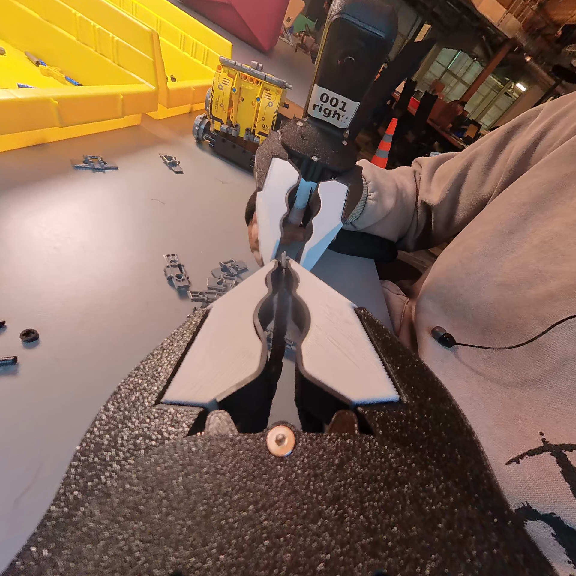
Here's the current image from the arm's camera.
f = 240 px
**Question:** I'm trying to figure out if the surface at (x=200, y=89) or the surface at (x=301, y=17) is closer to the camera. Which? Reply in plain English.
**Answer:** The surface at (x=200, y=89) is in front.

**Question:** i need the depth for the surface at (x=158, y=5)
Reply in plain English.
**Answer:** 421 mm.

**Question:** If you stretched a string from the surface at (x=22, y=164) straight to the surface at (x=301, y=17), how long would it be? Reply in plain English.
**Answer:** roughly 3560 mm

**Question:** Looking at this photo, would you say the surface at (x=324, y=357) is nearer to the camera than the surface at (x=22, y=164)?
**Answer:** yep

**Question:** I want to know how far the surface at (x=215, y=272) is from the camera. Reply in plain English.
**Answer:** About 233 mm from the camera.

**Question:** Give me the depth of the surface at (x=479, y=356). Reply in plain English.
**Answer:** It's roughly 207 mm from the lens.

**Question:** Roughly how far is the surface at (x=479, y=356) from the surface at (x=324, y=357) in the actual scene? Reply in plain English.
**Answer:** Somewhere around 204 mm.

